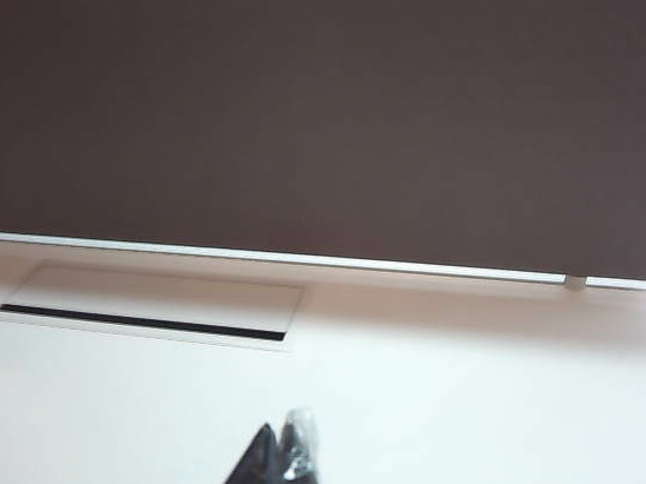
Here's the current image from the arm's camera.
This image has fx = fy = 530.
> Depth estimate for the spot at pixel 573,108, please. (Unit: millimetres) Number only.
503
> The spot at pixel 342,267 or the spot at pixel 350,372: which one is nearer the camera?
spot at pixel 350,372
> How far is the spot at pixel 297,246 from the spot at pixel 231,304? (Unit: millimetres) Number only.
108
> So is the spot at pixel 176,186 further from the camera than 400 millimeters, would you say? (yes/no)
Yes.
